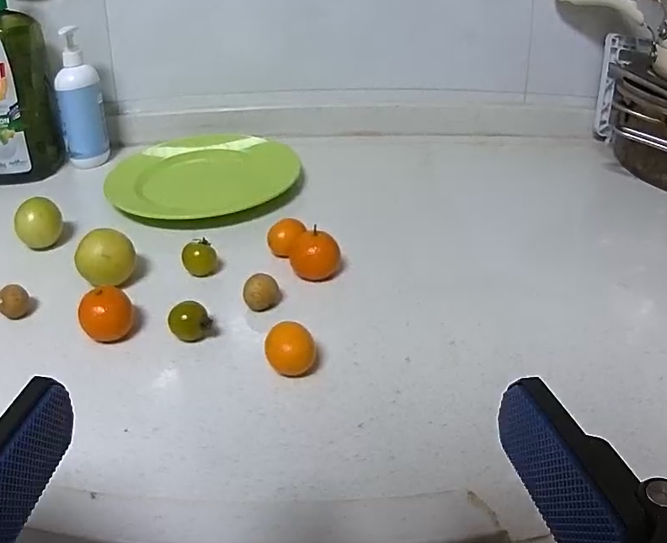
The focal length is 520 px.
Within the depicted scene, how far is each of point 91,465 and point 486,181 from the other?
0.503 m

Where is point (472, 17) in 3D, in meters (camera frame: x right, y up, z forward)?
(0.196, 0.340, 0.631)

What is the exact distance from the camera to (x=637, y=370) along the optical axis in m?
0.330

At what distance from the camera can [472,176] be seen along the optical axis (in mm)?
596

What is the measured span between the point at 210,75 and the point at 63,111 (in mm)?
206

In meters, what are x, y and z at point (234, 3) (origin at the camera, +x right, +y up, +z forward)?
(-0.124, 0.345, 0.600)

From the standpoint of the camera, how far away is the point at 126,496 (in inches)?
9.83

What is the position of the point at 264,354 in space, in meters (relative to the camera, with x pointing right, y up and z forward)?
(-0.044, -0.054, 0.332)

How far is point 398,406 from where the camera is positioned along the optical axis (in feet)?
1.029

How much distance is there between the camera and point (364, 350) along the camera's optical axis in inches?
14.01

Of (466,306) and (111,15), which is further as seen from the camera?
(111,15)

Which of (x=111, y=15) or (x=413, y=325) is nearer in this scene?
(x=413, y=325)

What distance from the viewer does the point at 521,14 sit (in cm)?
63.1

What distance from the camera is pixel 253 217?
0.511 meters

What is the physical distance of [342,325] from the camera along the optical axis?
37.7 cm

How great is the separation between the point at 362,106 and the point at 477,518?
1.846 feet

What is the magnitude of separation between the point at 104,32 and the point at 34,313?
43.1cm

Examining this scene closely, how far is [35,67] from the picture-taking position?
1.734ft

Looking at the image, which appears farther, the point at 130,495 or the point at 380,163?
the point at 380,163

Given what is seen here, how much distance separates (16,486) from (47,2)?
71.4 cm

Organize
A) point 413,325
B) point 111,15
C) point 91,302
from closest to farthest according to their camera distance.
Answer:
point 91,302 < point 413,325 < point 111,15

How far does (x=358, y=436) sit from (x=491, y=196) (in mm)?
354

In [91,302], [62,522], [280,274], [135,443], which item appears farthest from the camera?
[280,274]
